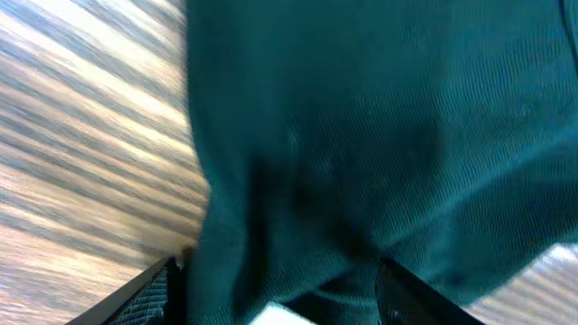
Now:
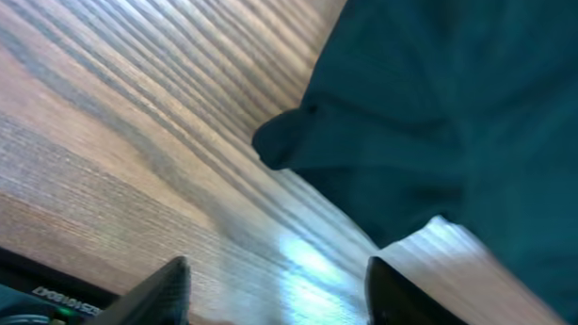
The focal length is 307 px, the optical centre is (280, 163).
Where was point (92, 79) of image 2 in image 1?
out of view
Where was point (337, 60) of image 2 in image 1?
out of view
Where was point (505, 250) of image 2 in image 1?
out of view
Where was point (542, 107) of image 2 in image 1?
out of view
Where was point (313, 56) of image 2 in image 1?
out of view
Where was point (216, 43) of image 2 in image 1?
out of view
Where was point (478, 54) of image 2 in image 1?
out of view
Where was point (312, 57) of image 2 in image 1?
out of view
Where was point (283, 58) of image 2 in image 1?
out of view
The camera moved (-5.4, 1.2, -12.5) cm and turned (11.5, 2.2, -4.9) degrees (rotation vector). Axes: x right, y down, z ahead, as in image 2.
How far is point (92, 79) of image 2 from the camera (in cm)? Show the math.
Same point in image 1: out of view, so can't triangulate
Depth ≈ 16.6 cm
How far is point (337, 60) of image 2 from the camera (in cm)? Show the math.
Same point in image 1: out of view, so can't triangulate
Depth ≈ 18.6 cm
